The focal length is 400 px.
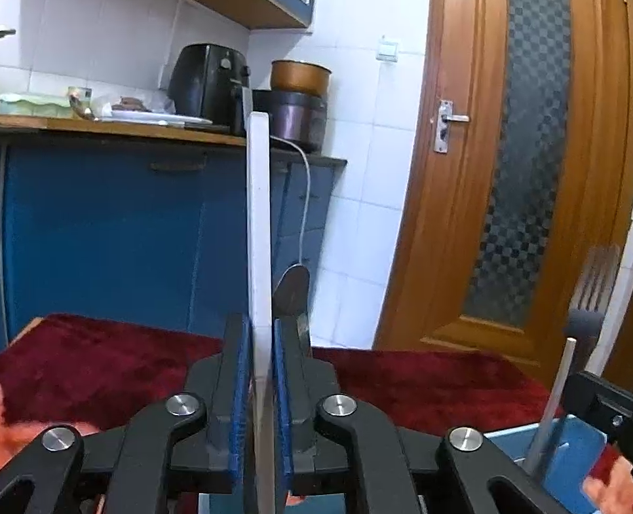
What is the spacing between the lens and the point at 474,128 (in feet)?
4.110

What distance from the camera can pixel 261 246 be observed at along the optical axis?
0.130 meters

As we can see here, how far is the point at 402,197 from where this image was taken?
1.480 m

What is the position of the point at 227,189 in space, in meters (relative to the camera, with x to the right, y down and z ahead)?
(-0.214, -0.161, 0.947)

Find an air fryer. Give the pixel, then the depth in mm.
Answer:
(209, 87), 1057 mm

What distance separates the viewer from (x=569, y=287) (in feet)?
4.102

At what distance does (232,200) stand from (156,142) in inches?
12.18

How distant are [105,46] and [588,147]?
1.627 m

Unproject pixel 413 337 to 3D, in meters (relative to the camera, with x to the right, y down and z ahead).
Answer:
(0.365, 0.301, 1.463)

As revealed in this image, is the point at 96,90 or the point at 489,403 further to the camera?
the point at 96,90

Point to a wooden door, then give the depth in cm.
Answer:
[523,139], 122.0 cm

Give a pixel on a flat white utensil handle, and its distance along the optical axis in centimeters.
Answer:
[258, 218], 13.2 centimeters

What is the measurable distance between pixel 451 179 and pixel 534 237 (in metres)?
0.365

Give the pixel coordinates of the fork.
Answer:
(595, 290)

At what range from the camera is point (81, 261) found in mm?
612

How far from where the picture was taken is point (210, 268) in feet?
3.185

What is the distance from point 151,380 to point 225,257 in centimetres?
72.1

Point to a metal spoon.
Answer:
(294,290)

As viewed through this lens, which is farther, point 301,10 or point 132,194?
point 301,10

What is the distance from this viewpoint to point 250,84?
5.383 ft

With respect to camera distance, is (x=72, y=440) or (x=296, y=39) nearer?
(x=72, y=440)

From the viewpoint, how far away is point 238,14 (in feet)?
4.515
